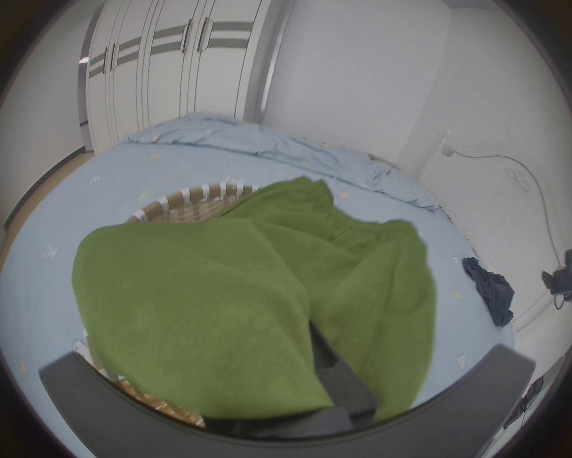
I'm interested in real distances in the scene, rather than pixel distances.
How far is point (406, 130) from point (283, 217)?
2.006 metres

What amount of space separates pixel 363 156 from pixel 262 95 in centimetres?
105.3

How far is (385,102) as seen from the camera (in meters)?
1.070

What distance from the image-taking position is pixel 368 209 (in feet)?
1.420

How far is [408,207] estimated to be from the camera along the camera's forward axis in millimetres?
590

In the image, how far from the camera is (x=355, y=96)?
106.7 cm

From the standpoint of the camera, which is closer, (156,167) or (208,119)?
(156,167)

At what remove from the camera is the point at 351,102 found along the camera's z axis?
1.114 m

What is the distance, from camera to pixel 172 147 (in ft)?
1.431

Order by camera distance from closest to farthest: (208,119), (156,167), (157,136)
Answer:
(156,167), (157,136), (208,119)

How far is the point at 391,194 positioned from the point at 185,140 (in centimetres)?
86.4

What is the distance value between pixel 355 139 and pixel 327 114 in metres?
0.386

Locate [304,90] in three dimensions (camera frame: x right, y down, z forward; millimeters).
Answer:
(166, -1214, 1064)

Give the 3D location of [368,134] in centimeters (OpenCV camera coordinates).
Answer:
(84.1, -96.8, 130.6)

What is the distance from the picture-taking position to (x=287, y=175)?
448 millimetres

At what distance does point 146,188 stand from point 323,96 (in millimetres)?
1520

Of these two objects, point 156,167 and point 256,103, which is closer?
point 156,167

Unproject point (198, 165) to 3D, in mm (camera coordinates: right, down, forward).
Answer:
(-241, -178, 377)

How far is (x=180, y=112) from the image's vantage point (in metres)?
0.752

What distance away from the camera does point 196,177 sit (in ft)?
1.085

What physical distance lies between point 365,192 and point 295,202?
0.478 m

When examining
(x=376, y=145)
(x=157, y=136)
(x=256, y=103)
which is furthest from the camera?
(x=376, y=145)

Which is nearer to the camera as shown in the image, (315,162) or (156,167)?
(156,167)
